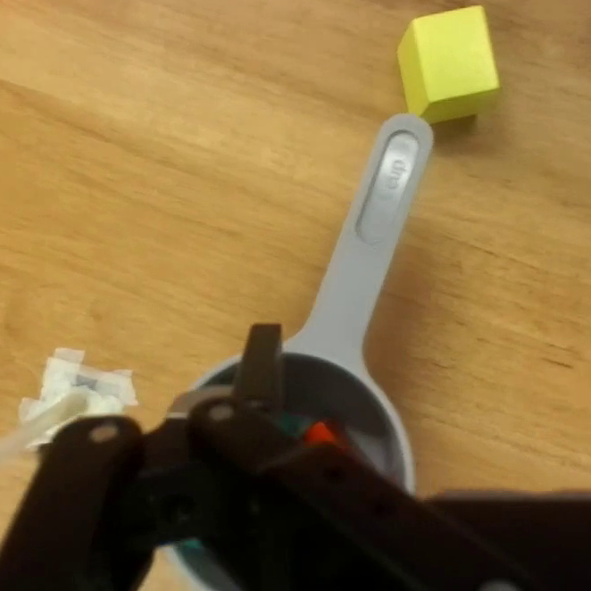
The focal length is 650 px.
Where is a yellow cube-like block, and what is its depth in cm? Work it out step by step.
Position in the image: (451, 85)
Endpoints: (437, 13), (457, 117)
Span in pixels = sqrt((457 - 437)^2 + (117 - 13)^2) = 106 px
Real span ≈ 4.0 cm
Depth = focal length * real span / span in pixels = 650 * 4.0 / 106 = 24.5 cm
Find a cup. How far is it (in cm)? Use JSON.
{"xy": [332, 391], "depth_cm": 23.4}
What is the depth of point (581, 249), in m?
0.269
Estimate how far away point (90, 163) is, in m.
0.287
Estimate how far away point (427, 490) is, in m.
0.265
